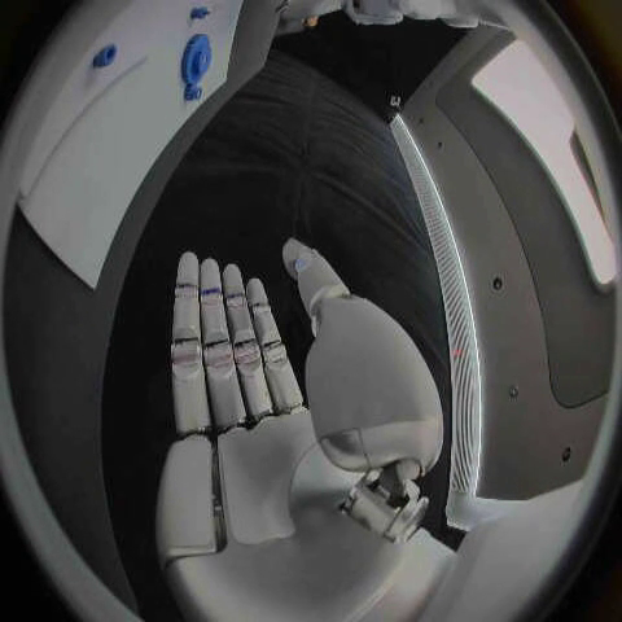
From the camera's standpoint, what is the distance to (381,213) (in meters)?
1.147

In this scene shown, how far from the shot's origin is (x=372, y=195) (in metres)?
1.158
